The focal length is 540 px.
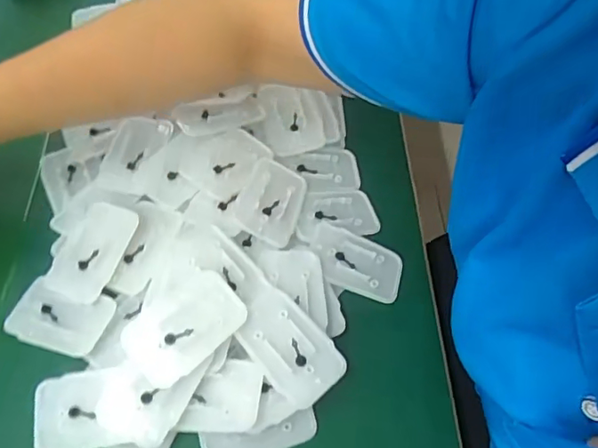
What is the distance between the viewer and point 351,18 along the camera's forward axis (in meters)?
0.276

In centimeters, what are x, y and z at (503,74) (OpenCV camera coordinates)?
(8.5, -6.2, 22.6)

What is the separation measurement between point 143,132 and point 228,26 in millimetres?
131

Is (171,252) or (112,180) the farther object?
(112,180)

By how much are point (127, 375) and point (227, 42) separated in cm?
20.6

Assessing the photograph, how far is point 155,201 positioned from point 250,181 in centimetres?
6.9

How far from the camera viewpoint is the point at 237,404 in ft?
1.045

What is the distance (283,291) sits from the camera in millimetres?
350

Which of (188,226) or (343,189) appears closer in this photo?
(188,226)

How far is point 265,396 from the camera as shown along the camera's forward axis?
322mm

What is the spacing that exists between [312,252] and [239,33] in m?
0.147

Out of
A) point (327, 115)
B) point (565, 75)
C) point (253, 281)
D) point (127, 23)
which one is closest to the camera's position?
point (565, 75)

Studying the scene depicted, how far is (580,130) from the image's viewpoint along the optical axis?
0.207m

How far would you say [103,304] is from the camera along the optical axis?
1.158ft

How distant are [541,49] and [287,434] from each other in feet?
0.809

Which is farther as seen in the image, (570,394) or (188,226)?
(188,226)

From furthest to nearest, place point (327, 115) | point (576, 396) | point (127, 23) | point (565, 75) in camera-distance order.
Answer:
1. point (327, 115)
2. point (127, 23)
3. point (576, 396)
4. point (565, 75)

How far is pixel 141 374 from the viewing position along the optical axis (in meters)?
0.316

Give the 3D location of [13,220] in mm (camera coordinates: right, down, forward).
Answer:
(-219, -3, 418)

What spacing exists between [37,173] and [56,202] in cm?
4.3

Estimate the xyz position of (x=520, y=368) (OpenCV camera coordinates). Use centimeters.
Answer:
(10.7, 7.0, 26.3)

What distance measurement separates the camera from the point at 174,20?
314 millimetres

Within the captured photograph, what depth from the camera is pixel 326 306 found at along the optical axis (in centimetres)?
35.4
